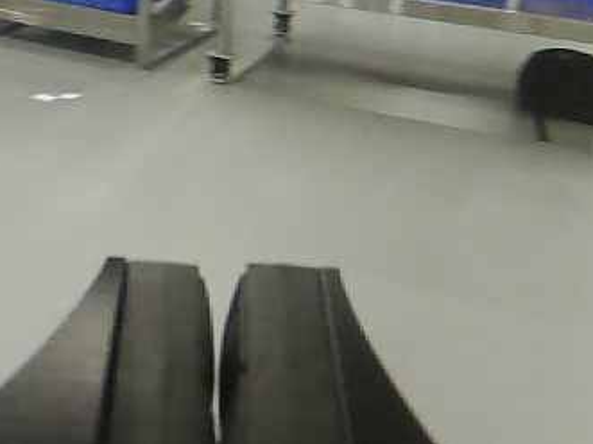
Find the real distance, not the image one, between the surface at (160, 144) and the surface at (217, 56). 0.55 m
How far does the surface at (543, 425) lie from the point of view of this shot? 1.59 m
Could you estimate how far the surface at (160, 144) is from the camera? 2.40 m
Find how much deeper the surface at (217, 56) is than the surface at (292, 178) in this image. 0.53 m
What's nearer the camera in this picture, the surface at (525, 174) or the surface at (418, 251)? the surface at (418, 251)
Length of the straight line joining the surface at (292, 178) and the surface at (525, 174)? 0.65 m
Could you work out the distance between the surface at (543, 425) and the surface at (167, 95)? 1.56 m
